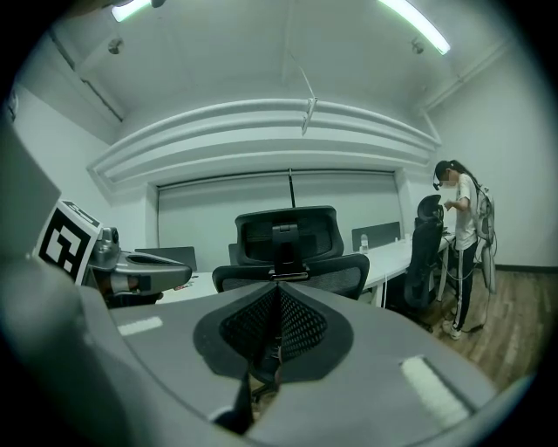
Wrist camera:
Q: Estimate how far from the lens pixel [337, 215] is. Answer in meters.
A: 1.501 meters from the camera.
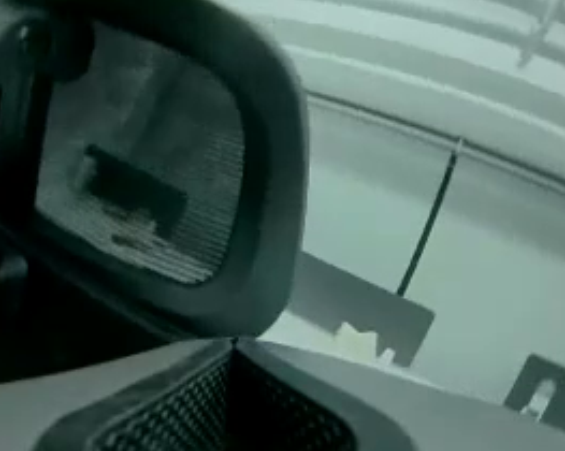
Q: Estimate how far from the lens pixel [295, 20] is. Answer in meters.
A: 1.370 meters from the camera.
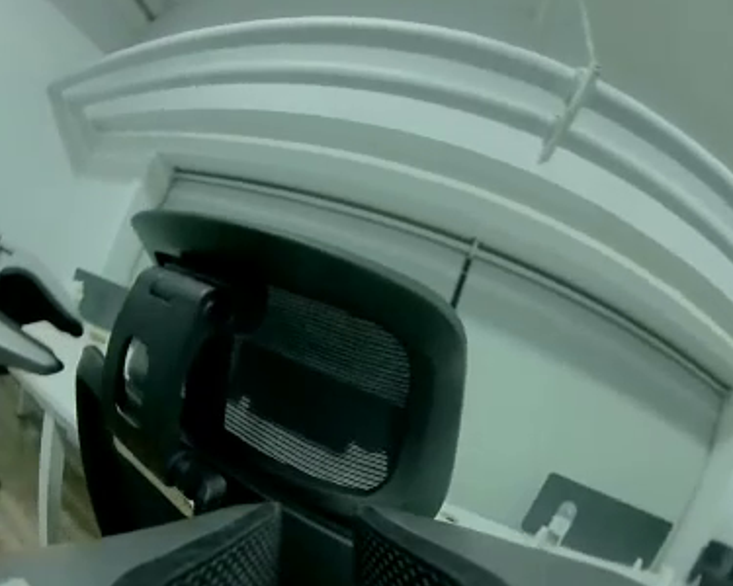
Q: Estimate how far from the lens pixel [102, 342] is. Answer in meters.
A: 0.897 meters from the camera.
